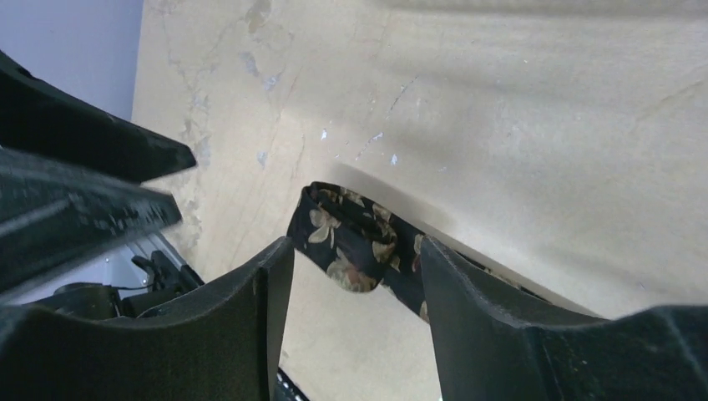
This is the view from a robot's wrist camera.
Question: Between the surface at (474,263) and the surface at (179,285), which is at greater depth? Answer in a sentence.
Answer: I think the surface at (179,285).

Question: Who is nearer to the camera, the surface at (354,213) or the surface at (233,375)? Answer in a sentence.
Answer: The surface at (233,375) is nearer.

Question: Compute the depth of the surface at (55,198) in camera coordinates. Answer in centimetres. Tell me briefly.
Answer: Roughly 12 centimetres.

Question: So how far away from us is the surface at (599,36) in this picture? Answer in centimetres. Answer in a sentence.
Answer: That's 17 centimetres.

Question: How far do you reckon the surface at (599,36) is from the surface at (55,198)? Answer in centimetres. Tell me briefly.
Answer: Looks like 24 centimetres.

